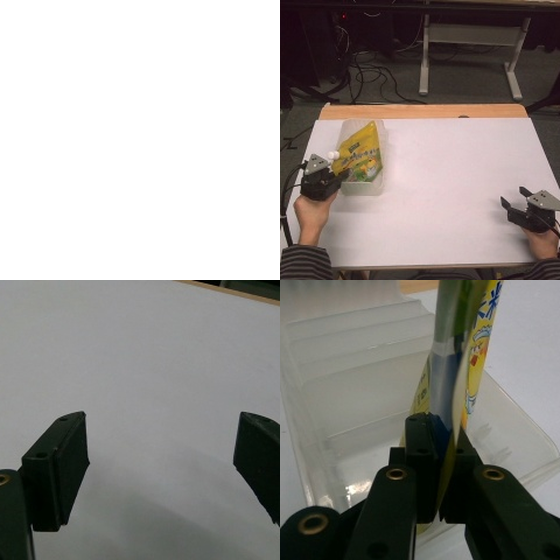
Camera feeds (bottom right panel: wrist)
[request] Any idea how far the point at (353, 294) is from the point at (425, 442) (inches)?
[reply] 8.0
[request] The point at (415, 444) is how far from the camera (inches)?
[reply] 3.4
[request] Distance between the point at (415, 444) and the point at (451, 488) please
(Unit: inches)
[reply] 0.7
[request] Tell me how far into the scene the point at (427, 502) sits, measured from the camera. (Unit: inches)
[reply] 3.2
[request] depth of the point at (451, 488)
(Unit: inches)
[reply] 3.2
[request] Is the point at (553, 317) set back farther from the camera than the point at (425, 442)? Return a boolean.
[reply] True
